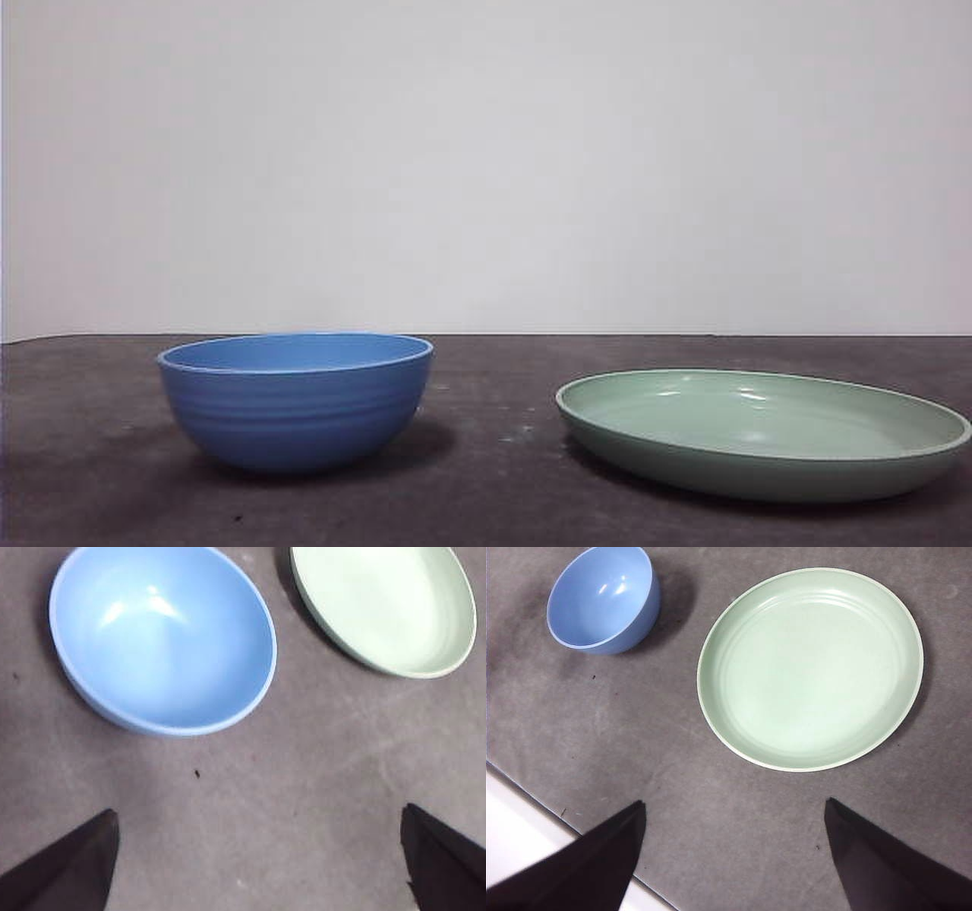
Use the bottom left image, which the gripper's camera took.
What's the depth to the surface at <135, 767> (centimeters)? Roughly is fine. About 32 centimeters.
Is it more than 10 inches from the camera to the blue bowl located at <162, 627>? yes
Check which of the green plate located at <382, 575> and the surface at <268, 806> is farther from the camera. The green plate located at <382, 575>, it's more distant.
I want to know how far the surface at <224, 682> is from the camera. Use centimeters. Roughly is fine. Maybe 34 centimeters.
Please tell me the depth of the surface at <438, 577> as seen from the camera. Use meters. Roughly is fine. Approximately 0.49 meters.
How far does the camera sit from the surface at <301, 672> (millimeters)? Around 399 millimeters.
